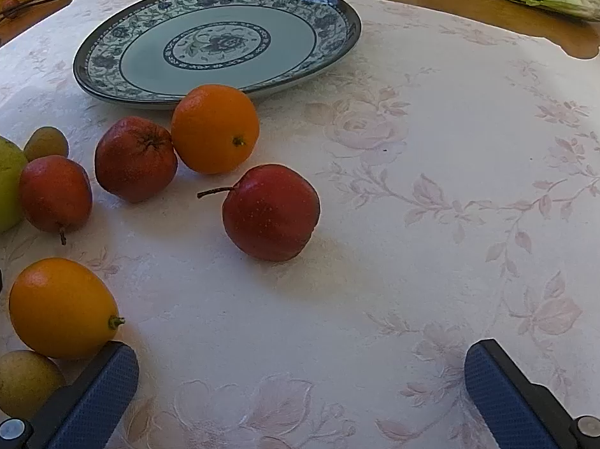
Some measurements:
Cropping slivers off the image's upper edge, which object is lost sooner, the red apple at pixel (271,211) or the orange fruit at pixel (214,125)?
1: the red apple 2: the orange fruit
2: the orange fruit
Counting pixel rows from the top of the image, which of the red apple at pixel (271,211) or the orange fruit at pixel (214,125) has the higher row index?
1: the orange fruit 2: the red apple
2: the red apple
